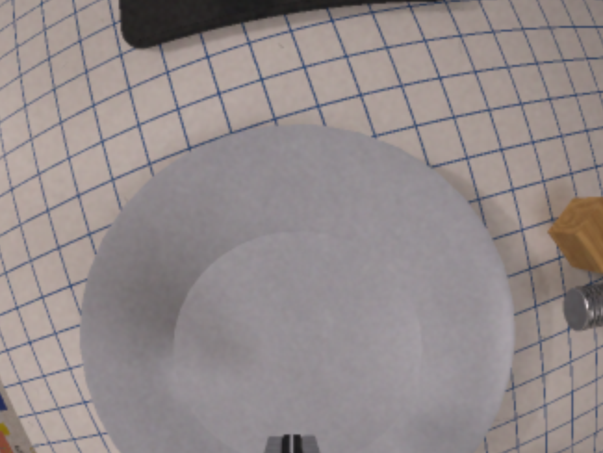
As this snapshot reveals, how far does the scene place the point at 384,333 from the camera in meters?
0.163

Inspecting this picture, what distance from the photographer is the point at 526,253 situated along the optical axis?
0.548 feet

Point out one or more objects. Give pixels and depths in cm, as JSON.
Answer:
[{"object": "block", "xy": [589, 232], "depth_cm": 14.3}, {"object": "plate", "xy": [297, 323], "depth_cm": 16.2}]

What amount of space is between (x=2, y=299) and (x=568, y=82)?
310 millimetres

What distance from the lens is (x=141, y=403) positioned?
155 millimetres

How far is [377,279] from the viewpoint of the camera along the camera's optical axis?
162mm

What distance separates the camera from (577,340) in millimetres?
168

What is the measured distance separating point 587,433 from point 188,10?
0.303 metres

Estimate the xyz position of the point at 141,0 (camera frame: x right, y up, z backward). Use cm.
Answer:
(-7.1, 10.6, -15.5)

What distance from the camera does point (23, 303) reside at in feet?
0.539

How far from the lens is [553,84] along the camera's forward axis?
0.166m

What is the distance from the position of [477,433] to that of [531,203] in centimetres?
11.0

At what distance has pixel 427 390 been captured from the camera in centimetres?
16.1

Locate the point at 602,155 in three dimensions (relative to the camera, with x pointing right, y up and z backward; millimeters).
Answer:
(155, 43, -167)
